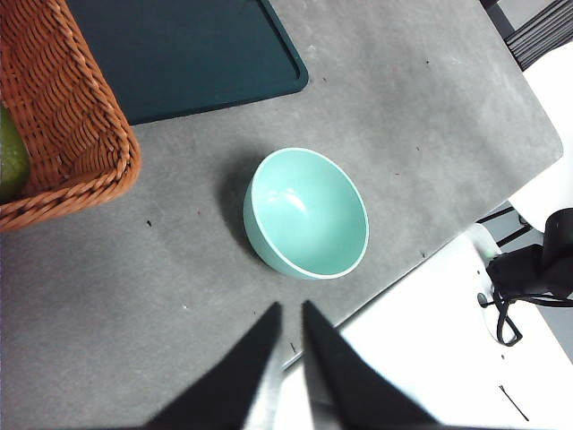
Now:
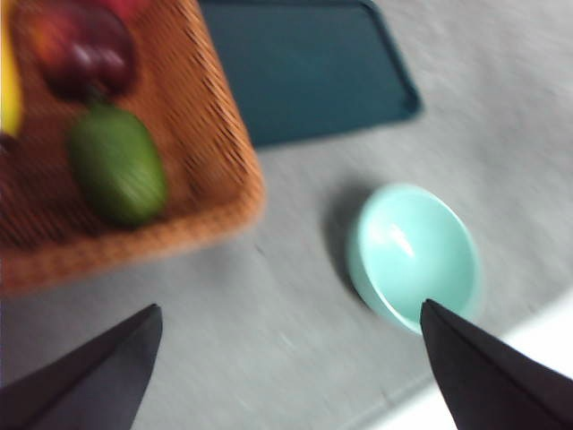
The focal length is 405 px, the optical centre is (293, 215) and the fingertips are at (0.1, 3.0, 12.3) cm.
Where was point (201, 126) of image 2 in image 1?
[64, 95]
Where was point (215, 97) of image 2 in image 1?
[77, 63]
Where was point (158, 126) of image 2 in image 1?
[19, 103]
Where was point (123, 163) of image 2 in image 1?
out of view
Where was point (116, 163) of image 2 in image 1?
out of view
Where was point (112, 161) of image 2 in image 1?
out of view
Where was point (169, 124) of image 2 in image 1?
[31, 99]
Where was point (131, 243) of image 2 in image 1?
out of view
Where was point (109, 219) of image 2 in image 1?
out of view
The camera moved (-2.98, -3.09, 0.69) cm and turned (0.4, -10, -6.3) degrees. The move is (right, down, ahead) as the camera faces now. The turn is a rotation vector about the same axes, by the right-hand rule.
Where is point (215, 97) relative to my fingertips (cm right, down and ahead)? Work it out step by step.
Same point in image 1: (77, 63)
Lens distortion: small
With the camera's turn undone = (77, 63) rotated by (-0.4, 10, 6.3) degrees = (177, 59)
Parallax in x = 177 − 215 = -38 px
Pixels from centre = 177 − 293 = -116 px
Depth = (focal length × move right − pixels from centre × move ahead) ÷ parallax = (405 × (-2.98) − (-116) × 0.69) ÷ (-38) = (-1206.9 − (-80.04)) ÷ (-38) = -1126.86 ÷ (-38) = 29.7 cm
Right of the camera = (x − centre x) × depth ÷ focal length = (215 − 293) × 29.7 ÷ 405 = -5.7 cm
Down from the camera = (y − centre y) × depth ÷ focal length = (97 − 215) × 29.7 ÷ 405 = -8.7 cm
Offset = (right, down, depth) − fingertips = (-5.7, -8.7, 29.7) − (0.1, 3.0, 12.3) = (-5.8, -11.7, 17.4) cm
Between the fingers? no
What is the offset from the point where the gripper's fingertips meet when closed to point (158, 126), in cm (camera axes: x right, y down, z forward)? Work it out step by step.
Same point in image 1: (19, 103)
Lens distortion: small
With the camera's turn undone = (19, 103) rotated by (-0.4, 10, 6.3) degrees = (124, 93)
Parallax in x = 124 − 158 = -34 px
Pixels from centre = 124 − 293 = -169 px
Depth = (focal length × move right − pixels from centre × move ahead) ÷ parallax = (405 × (-2.98) − (-169) × 0.69) ÷ (-34) = (-1206.9 − (-116.61)) ÷ (-34) = -1090.29 ÷ (-34) = 32.1 cm
Right of the camera = (x − centre x) × depth ÷ focal length = (158 − 293) × 32.1 ÷ 405 = -10.7 cm
Down from the camera = (y − centre y) × depth ÷ focal length = (126 − 215) × 32.1 ÷ 405 = -7.1 cm
Offset = (right, down, depth) − fingertips = (-10.7, -7.1, 32.1) − (0.1, 3.0, 12.3) = (-10.8, -10.1, 19.8) cm
Between the fingers? no
